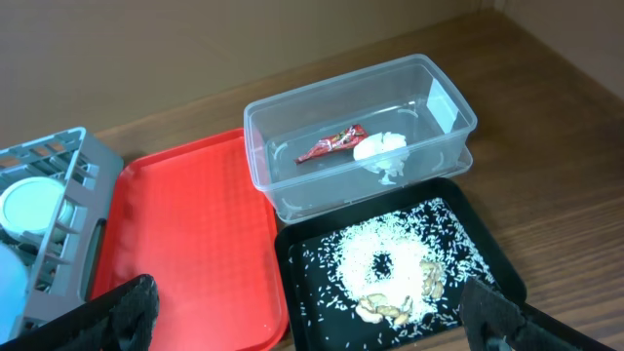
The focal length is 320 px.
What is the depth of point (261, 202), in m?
0.529
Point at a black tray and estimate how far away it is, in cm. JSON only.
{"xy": [347, 330], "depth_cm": 39.2}
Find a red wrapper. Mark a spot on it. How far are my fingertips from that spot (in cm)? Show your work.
Where the fingertips would meet: at (308, 291), depth ≈ 9.5 cm
Red wrapper: at (341, 141), depth ≈ 55.1 cm
Ahead = object depth − fingertip depth = 55.1 − 9.5 = 45.6 cm
Right of the fingertips ≈ 5.7 cm
Down from the fingertips ≈ -9.2 cm
Distance = √(ahead² + right² + down²) = √(45.6² + 5.7² + (-9.2)²) = 46.9 cm
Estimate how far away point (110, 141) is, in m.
0.710
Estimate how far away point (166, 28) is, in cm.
60.4
